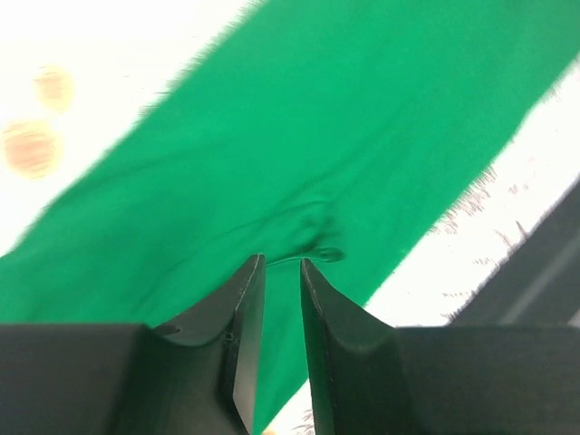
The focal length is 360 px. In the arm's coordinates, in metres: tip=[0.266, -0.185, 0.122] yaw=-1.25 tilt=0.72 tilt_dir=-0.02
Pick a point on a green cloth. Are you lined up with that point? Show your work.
Green cloth: pixel (331, 129)
Spot straight below the gripper: (239, 217)
Error right in the image ≈ 0.067 m
Error up in the image ≈ 0.061 m
Image right, in the arm's axes = (cos(yaw), sin(yaw)) = (cos(-1.25), sin(-1.25)) = (0.315, -0.949)
Image up, in the arm's axes = (-sin(yaw), cos(yaw)) = (0.949, 0.315)
Move = error right * image right + error up * image up = 0.067 * (0.315, -0.949) + 0.061 * (0.949, 0.315) = (0.079, -0.044) m
Goal = tip + move = (0.266, -0.185) + (0.079, -0.044) = (0.345, -0.229) m
Distance to move = sqrt(0.079^2 + (-0.044)^2) = 0.090 m
Lined up (within 0.02 m)? 0.090 >= 0.02, so no
